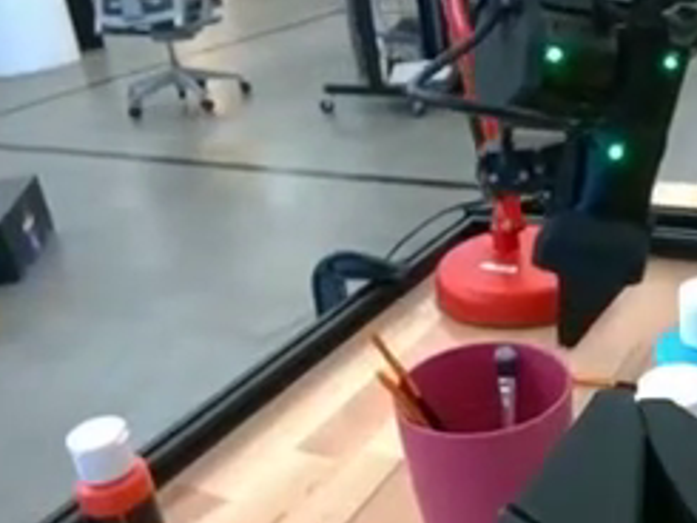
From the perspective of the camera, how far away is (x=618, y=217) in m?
0.524

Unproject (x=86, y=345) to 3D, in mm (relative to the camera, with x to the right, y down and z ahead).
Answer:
(-699, 235, 2763)

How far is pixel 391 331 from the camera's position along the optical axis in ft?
2.387

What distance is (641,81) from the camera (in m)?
0.506

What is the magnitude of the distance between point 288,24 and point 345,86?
5.337 ft

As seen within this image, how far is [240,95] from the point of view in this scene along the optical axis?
502.3 centimetres

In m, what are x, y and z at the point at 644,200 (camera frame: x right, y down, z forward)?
(0.177, -0.037, 0.531)

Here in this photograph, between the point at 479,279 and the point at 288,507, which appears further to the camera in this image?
the point at 479,279

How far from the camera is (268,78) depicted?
17.116 feet

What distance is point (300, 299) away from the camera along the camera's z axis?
2753 millimetres

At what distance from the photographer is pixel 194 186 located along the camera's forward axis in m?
3.903

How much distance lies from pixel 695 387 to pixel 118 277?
9.836 feet

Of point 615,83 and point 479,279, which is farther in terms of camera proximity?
point 479,279

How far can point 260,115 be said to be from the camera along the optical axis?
4.696 metres

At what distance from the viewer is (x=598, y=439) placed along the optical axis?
0.088 m

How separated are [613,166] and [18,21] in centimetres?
564.6

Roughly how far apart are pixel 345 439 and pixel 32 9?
555.2 centimetres

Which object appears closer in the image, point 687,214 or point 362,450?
point 362,450

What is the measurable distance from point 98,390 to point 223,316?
1.330 ft

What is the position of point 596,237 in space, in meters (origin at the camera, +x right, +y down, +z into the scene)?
(0.137, -0.013, 0.496)

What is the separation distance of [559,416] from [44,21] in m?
5.796

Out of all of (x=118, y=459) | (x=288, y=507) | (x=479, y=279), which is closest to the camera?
(x=118, y=459)

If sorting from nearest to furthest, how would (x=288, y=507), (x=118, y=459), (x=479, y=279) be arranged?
(x=118, y=459)
(x=288, y=507)
(x=479, y=279)
